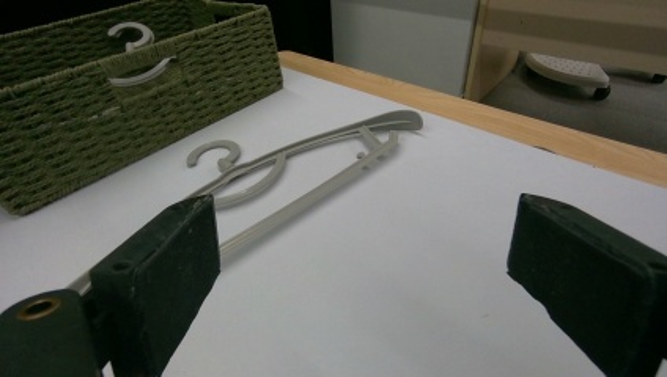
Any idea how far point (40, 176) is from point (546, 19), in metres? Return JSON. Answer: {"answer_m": 1.449}
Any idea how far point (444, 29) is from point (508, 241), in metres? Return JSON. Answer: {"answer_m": 1.331}
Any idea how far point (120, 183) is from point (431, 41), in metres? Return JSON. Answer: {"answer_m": 1.378}
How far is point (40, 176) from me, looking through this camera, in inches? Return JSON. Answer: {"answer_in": 14.2}
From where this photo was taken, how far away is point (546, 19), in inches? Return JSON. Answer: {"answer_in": 46.3}
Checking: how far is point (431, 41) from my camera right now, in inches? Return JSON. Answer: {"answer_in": 56.6}
